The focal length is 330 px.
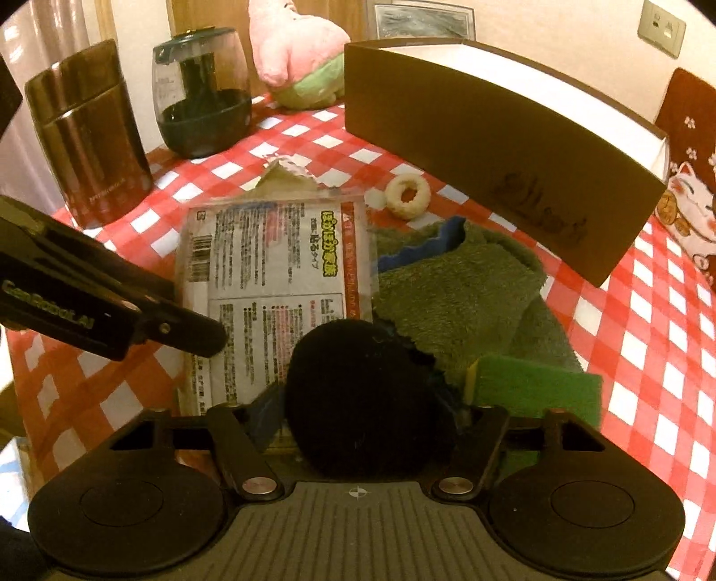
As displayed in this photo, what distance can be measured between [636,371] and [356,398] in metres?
0.228

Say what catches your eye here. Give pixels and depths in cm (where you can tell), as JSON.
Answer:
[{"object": "green towel", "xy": [457, 291], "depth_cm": 16.3}, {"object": "printed plastic packet", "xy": [273, 277], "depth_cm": 17.1}, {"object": "brown canister", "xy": [90, 134]}, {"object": "glass jar", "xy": [202, 94]}, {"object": "cream scrunchie", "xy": [408, 197], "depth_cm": 29.3}, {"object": "brown open cardboard box", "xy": [492, 174], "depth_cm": 26.0}]

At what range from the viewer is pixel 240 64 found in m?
0.299

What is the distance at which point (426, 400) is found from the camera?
4.71 inches

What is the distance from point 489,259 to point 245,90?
1.168ft

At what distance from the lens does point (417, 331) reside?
0.155 metres

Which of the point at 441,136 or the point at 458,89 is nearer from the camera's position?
the point at 458,89

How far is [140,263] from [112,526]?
0.266 m

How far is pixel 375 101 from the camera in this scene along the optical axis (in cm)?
30.7

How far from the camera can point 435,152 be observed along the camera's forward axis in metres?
0.295

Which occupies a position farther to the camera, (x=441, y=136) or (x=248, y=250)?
(x=441, y=136)

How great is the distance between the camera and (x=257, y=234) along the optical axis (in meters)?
0.175

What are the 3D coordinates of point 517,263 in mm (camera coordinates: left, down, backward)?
(-92, -26, -175)

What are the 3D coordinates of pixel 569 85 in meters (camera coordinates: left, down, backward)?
(-0.285, -0.301, -0.305)

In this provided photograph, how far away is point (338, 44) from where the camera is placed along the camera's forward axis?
1.157 feet

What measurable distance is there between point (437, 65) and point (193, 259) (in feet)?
0.816

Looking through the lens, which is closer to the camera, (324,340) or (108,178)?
(324,340)

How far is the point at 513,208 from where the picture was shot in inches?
10.38
